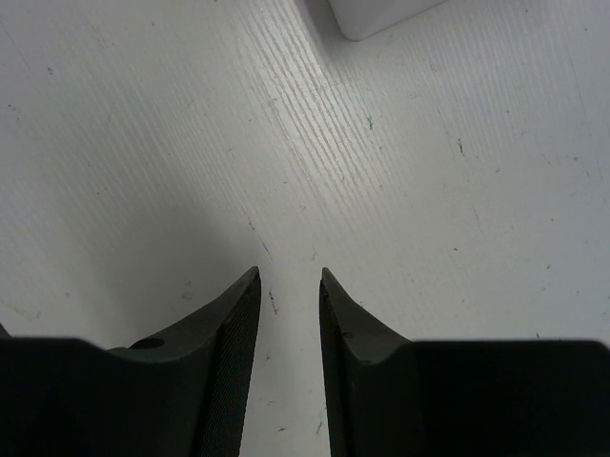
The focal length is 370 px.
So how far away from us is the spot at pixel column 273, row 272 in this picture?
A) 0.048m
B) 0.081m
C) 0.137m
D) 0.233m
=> D)
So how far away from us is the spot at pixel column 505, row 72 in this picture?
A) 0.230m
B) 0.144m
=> A)
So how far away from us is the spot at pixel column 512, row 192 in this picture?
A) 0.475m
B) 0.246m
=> B)
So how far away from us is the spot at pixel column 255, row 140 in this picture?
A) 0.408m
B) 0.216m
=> B)
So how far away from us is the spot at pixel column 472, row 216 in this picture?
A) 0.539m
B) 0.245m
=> B)
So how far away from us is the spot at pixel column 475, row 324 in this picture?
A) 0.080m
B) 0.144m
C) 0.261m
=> C)
